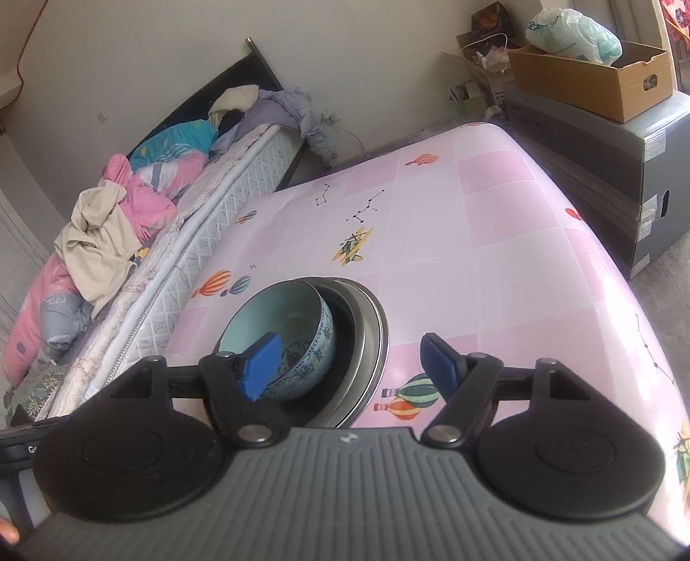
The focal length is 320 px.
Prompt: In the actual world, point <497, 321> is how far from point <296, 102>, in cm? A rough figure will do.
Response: 162 centimeters

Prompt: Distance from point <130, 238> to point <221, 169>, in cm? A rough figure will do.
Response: 43 centimeters

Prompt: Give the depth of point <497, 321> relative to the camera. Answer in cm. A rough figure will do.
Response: 25 centimeters

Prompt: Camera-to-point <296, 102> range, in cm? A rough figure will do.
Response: 153 centimeters

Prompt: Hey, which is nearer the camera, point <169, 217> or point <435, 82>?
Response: Point <169, 217>

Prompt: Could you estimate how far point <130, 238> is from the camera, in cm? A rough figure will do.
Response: 91 centimeters

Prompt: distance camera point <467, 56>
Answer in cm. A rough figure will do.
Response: 132 centimeters

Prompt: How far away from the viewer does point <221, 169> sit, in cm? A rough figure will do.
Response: 113 centimeters

